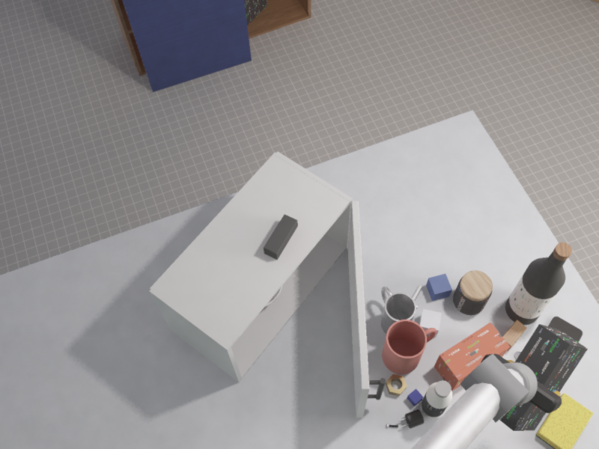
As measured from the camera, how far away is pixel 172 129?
2598 mm

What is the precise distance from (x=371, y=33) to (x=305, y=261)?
1.47 metres

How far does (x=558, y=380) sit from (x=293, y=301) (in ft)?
2.03

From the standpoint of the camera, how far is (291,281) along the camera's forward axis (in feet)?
5.25

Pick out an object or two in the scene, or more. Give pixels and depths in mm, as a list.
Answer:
- cube (415, 397): 1456 mm

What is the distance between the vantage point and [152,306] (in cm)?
159.1

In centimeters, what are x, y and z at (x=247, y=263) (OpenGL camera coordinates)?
(-10.3, -7.8, -138.9)

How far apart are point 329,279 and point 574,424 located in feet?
1.95

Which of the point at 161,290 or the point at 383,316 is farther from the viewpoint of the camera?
the point at 383,316

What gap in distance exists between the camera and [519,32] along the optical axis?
2.78 metres

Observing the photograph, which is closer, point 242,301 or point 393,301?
point 242,301

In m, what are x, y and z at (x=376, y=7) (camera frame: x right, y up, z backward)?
(0.315, 0.882, -2.860)

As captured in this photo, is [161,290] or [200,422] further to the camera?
[200,422]

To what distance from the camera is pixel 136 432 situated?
57.45 inches

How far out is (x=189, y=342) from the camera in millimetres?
1520

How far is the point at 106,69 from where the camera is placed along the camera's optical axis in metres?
2.74

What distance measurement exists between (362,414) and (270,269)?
359 mm

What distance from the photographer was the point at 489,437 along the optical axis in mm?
1437
